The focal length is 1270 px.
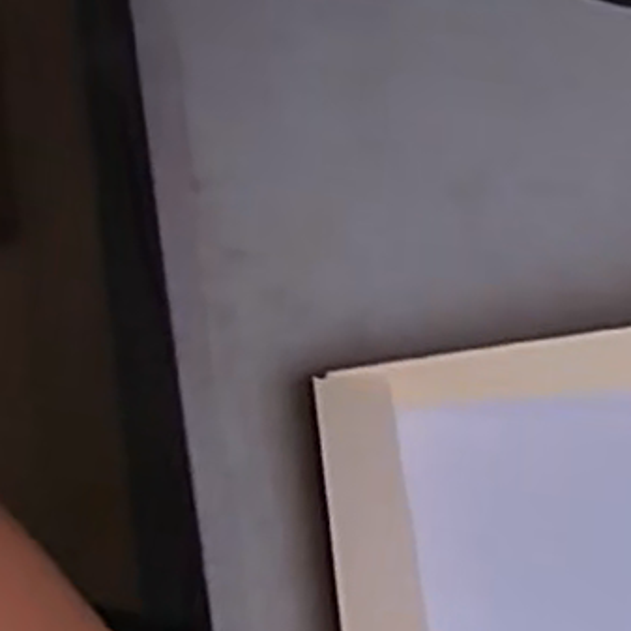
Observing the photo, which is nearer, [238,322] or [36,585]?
[36,585]

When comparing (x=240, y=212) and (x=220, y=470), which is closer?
(x=220, y=470)

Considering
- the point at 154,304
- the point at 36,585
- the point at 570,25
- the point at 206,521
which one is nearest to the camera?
the point at 36,585

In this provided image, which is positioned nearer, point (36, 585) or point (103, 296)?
point (36, 585)

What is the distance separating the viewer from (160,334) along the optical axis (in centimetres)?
134.0

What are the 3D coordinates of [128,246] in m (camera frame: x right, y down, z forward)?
(-0.193, -0.072, 1.321)

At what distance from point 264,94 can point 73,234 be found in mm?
764

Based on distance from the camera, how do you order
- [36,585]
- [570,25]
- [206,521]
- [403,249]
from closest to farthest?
[36,585] < [206,521] < [403,249] < [570,25]

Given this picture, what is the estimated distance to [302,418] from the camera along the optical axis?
1.640ft

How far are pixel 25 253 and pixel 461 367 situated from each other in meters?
0.932

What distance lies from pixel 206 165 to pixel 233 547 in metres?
0.179

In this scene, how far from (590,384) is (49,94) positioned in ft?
3.017

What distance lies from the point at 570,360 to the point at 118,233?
891 mm

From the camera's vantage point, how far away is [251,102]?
0.593 metres

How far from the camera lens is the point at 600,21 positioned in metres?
0.618

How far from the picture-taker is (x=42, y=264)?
4.396 feet

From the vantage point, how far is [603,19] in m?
0.618

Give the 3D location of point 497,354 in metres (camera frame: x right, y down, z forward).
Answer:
(0.069, 0.015, 0.481)

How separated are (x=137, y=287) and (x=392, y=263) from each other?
82.4 centimetres

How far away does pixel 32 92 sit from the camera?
1.289 m

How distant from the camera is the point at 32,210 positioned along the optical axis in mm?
1327

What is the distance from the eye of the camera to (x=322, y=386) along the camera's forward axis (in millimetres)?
481

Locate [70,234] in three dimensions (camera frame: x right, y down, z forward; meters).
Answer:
(-0.254, -0.084, 1.324)
